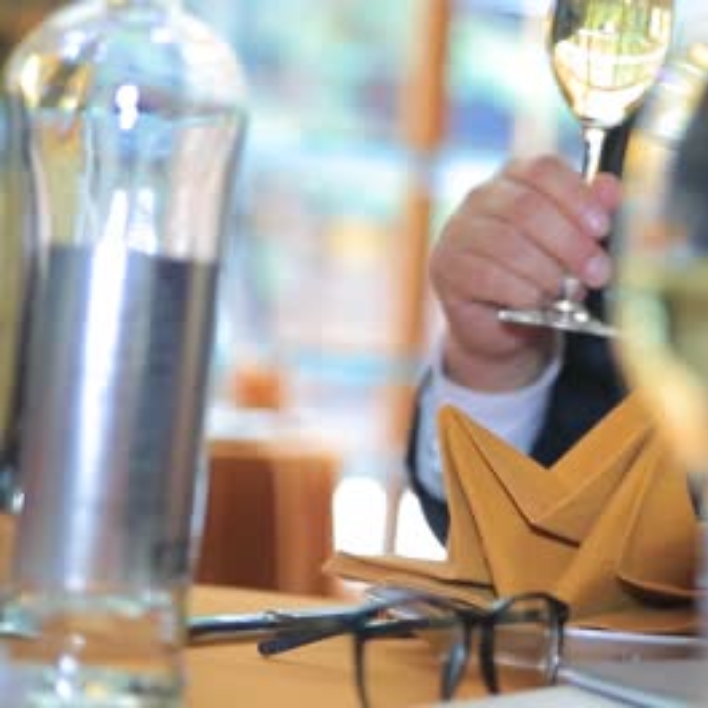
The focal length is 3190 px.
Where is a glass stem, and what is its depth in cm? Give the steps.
Pixel: (588, 178)
Opposite edges: (567, 307), (596, 130)
Span in the image = sqrt((596 - 567)^2 + (307 - 130)^2) = 179 px
True span: about 9.9 cm
Depth = focal length * true span / span in the image = 3190 * 9.9 / 179 = 176.4 cm
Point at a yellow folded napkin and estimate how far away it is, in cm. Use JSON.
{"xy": [588, 535], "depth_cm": 141.6}
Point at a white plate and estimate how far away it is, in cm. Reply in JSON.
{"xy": [666, 642], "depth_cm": 135.8}
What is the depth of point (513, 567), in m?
1.41
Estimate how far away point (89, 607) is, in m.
1.18
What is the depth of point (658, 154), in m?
1.12
